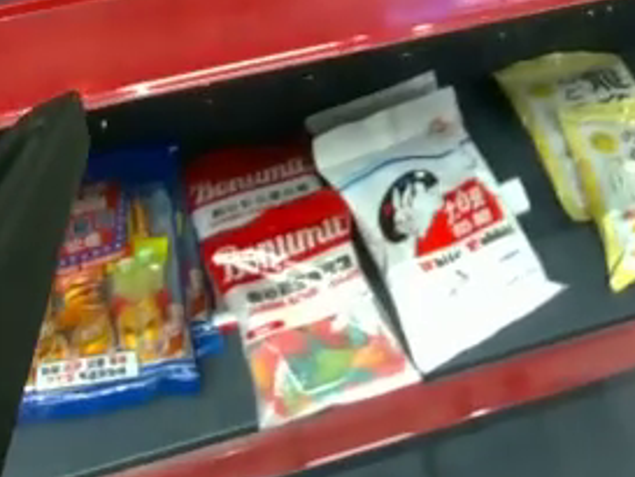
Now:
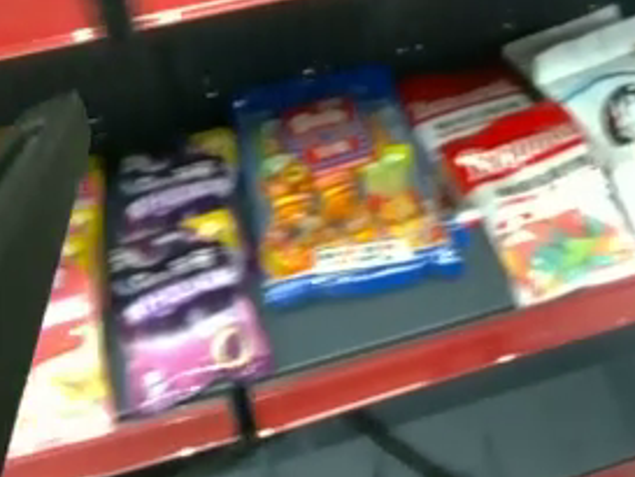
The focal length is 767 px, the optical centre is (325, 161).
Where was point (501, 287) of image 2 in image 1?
[249, 403]
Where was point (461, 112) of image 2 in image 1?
[244, 196]
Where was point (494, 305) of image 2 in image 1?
[235, 426]
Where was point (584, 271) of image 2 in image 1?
[339, 387]
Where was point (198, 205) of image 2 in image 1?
out of view
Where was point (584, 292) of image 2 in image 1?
[338, 410]
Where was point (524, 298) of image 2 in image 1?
[268, 418]
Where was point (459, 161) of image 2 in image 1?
[217, 259]
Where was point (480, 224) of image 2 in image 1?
[234, 330]
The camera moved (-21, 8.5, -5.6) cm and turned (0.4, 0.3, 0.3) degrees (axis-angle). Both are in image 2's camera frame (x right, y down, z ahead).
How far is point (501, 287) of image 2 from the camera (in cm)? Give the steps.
Same point in image 1: (249, 403)
Lens distortion: small
With the camera's turn undone = (249, 403) rotated by (-0.4, -0.3, -0.3) degrees = (246, 409)
Disparity in x = 246 - 501 = -255 px
Pixels from centre = 246 - 325 = -79 px
Depth = (focal length × move right - pixels from centre × move ahead) / disparity = (767 × (-21) - (-79) × (-5.6)) / (-255) = (-16107 - 442.4) / (-255) = -16549.4 / (-255) = 64.9 cm
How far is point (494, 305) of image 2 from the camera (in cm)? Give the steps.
Same point in image 1: (235, 426)
Lens distortion: small
With the camera's turn undone = (235, 426) rotated by (-0.4, -0.3, -0.3) degrees = (232, 433)
Disparity in x = 232 - 494 = -262 px
Pixels from centre = 232 - 325 = -93 px
Depth = (focal length × move right - pixels from centre × move ahead) / disparity = (767 × (-21) - (-93) × (-5.6)) / (-262) = (-16107 - 520.8) / (-262) = -16627.8 / (-262) = 63.5 cm
